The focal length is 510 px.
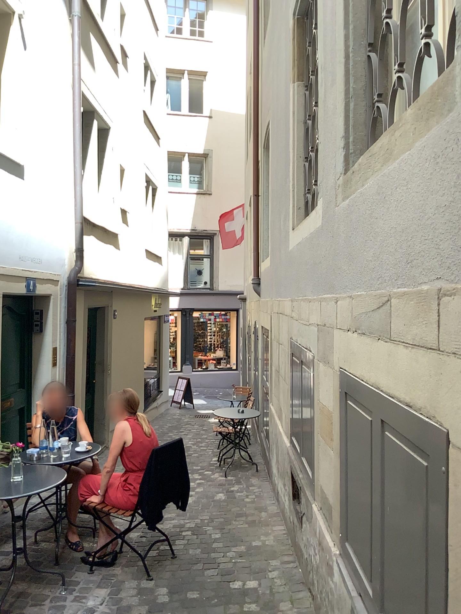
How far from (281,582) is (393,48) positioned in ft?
10.0

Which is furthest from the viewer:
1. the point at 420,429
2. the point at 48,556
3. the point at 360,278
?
the point at 48,556

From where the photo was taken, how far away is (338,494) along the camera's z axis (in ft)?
7.70

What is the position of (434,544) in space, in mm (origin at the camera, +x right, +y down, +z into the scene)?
(508, 599, 1285)

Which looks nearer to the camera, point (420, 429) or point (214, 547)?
point (420, 429)

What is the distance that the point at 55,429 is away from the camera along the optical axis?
165 inches

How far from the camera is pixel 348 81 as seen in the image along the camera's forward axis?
8.03ft

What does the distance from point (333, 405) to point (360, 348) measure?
566 millimetres

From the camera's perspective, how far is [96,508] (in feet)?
12.2

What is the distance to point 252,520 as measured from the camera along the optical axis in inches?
171

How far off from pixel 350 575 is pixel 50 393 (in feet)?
9.49

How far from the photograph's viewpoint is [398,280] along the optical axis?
1607mm

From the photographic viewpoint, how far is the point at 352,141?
2.39m

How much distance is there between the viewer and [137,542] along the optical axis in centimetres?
391

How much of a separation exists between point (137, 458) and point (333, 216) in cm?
220

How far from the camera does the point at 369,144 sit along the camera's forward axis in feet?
7.46

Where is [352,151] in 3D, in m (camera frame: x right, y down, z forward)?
(0.56, -0.71, 2.38)

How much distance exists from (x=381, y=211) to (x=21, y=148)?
4.26 metres

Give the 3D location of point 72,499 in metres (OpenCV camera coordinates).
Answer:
(-1.35, 1.64, 4.35)

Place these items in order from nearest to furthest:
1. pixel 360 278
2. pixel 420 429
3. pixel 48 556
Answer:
pixel 420 429 < pixel 360 278 < pixel 48 556

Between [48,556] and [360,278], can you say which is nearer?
[360,278]

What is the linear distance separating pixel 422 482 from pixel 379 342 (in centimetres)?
54
